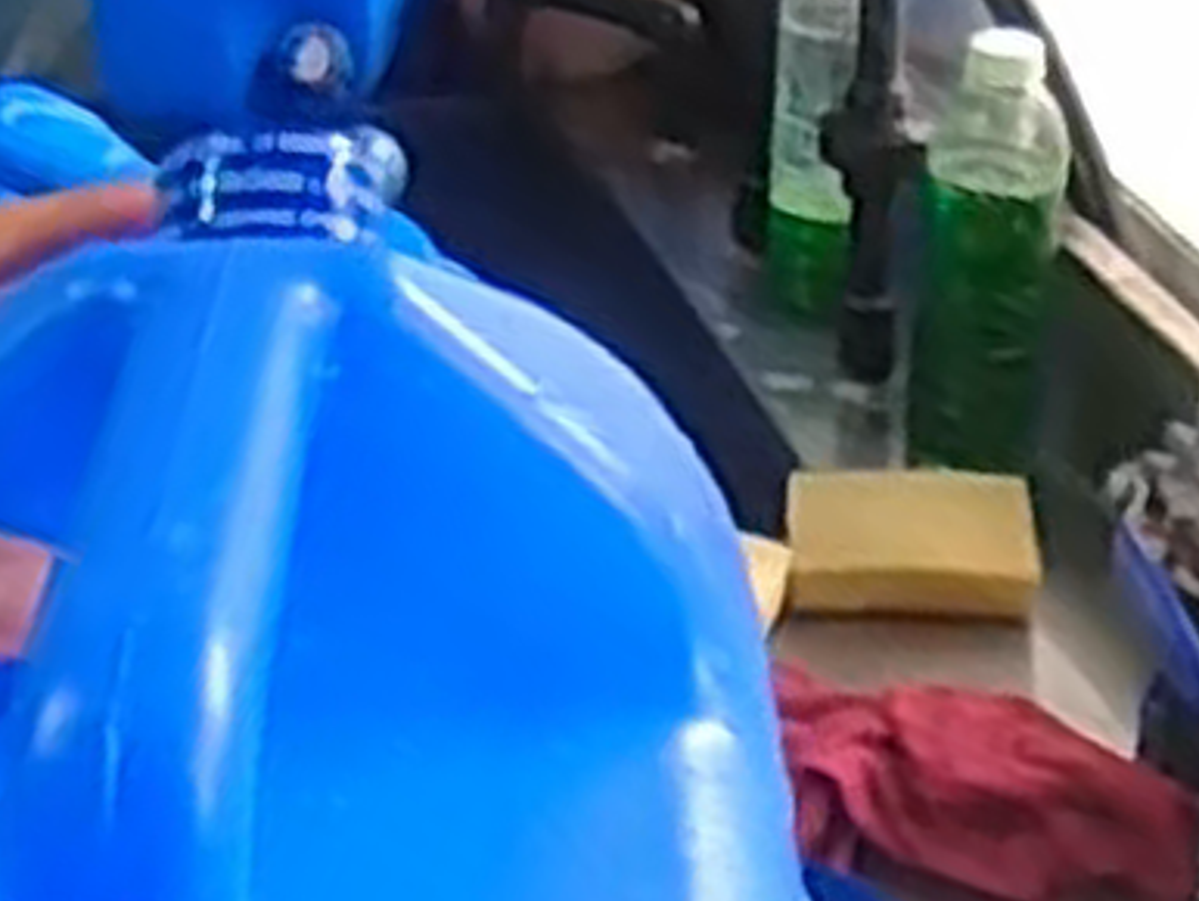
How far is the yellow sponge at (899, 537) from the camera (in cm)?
100.9
